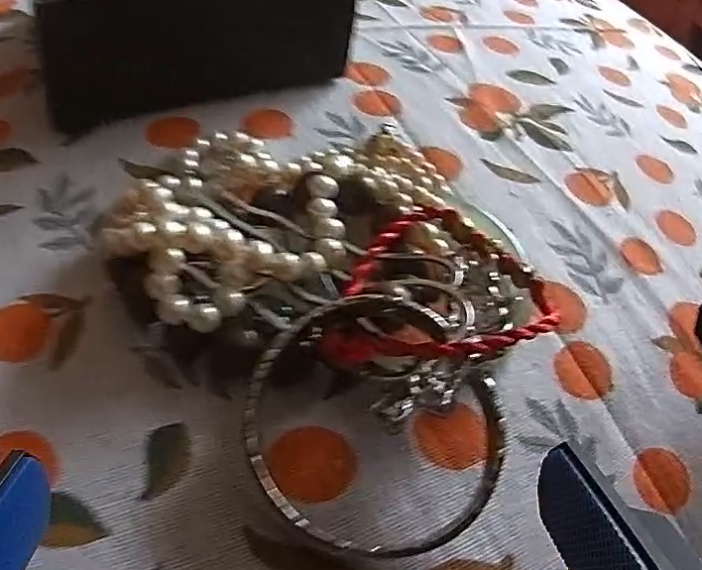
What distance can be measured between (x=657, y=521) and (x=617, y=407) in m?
0.095

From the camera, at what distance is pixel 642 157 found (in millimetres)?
264

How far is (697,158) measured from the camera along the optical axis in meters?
0.277

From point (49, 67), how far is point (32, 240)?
64mm

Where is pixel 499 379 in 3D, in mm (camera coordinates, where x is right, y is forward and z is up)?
(43, 171, -27)

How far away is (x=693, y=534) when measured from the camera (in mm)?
145

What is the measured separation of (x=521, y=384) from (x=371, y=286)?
0.174 feet

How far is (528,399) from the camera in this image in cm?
16.7

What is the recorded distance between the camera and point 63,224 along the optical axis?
7.20 inches

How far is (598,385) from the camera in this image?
0.572 feet

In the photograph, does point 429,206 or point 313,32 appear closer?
point 429,206

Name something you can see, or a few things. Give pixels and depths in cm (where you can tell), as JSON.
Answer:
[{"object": "open black square cardboard box", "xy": [188, 4], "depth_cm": 19.6}, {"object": "thin silver metal bangle", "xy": [377, 450]}]

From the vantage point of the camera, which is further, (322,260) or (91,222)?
(91,222)

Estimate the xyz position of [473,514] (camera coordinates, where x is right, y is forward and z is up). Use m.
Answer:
(0.030, 0.135, -0.054)

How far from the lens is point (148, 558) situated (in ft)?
0.403

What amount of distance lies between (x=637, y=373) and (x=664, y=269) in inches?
2.26

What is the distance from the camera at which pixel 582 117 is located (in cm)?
27.7

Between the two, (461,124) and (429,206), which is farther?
(461,124)
